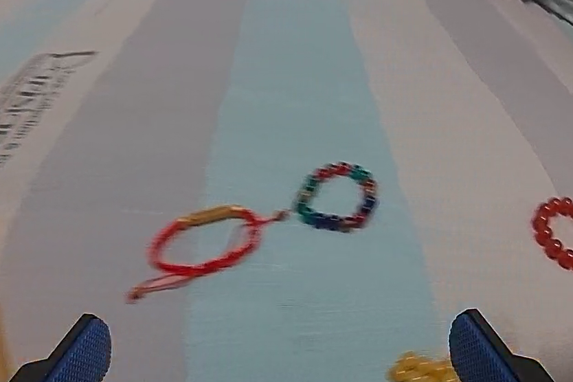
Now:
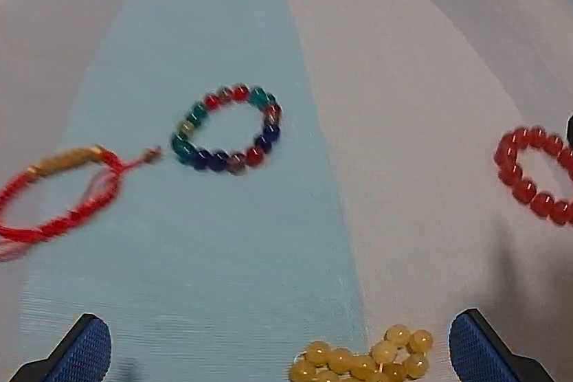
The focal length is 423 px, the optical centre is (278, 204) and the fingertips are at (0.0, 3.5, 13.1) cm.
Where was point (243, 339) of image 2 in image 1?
[355, 351]
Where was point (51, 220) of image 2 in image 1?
[205, 261]
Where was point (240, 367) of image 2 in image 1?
[353, 371]
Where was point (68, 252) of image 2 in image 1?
[221, 285]
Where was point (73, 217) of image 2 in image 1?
[223, 260]
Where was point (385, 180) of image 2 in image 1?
[452, 239]
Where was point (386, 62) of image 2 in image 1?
[450, 143]
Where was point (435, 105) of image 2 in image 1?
[488, 180]
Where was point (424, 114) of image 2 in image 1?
[480, 187]
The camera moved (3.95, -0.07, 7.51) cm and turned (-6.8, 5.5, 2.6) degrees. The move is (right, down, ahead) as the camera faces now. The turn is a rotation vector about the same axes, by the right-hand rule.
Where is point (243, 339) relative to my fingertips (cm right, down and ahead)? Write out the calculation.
Match in image 1: (355, 351)
Lens distortion: too large to triangulate
Depth ~ 16.4 cm
Right of the camera ~ -1.4 cm
Down from the camera ~ 5.5 cm
From the fingertips = (right, down, depth) - fingertips = (-1.4, 5.5, 16.4) - (0.0, 3.5, 13.1) = (-1.4, 2.0, 3.3) cm
Would closing now pinch that exact spot? no
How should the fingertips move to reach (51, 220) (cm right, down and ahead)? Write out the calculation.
Match in image 1: (205, 261)
Lens distortion: too large to triangulate
Depth ~ 17.9 cm
Right of the camera ~ -10.7 cm
Down from the camera ~ 0.8 cm
From the fingertips = (right, down, depth) - fingertips = (-10.7, 0.8, 17.9) - (0.0, 3.5, 13.1) = (-10.7, -2.7, 4.8) cm
Would closing now pinch that exact spot? no
